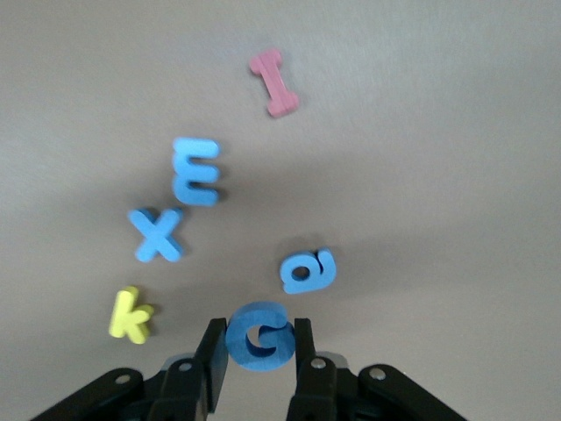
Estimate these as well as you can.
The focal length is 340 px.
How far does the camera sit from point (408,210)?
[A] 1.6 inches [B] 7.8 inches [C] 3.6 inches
[B] 7.8 inches

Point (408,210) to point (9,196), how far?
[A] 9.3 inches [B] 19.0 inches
[A] 9.3 inches

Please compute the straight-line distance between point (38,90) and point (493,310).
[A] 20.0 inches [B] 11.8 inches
[B] 11.8 inches

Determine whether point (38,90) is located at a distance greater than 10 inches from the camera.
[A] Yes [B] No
[B] No

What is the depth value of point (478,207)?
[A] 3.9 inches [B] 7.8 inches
[B] 7.8 inches

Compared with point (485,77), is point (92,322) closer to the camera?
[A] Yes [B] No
[B] No

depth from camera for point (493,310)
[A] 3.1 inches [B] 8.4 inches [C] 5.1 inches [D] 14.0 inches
[B] 8.4 inches

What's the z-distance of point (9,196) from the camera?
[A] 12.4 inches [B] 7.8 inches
[B] 7.8 inches

